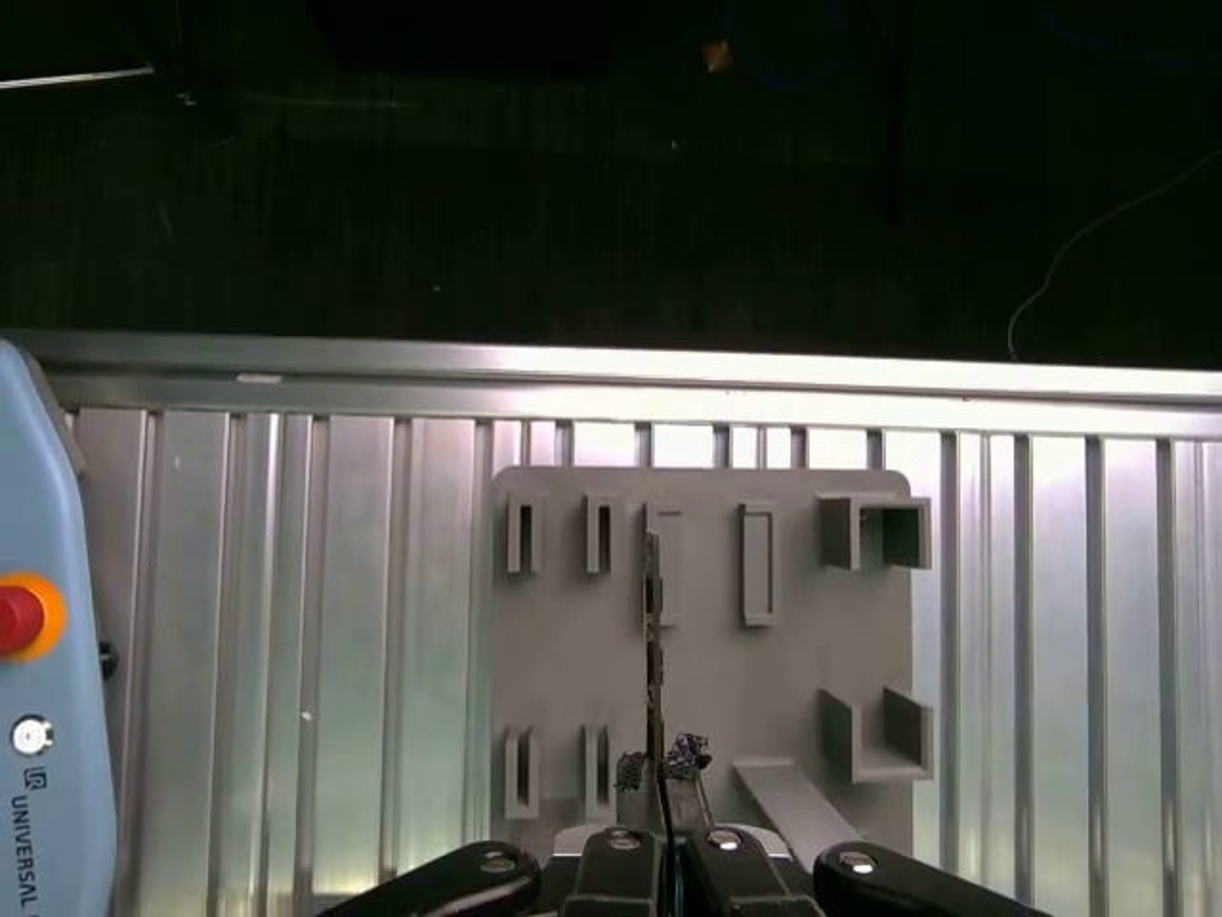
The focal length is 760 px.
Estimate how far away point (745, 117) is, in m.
1.208
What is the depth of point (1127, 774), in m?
0.386
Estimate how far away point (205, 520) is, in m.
0.361
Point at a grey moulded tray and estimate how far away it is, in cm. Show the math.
Location: (787, 591)
Edge pixels: (494, 663), (910, 656)
Apparent span = √((910 - 494)² + (663 - 656)²) = 416 px
Real span ≈ 20.5 cm
Depth = focal length · real span / apparent span = 760 · 20.5 / 416 = 37.5 cm
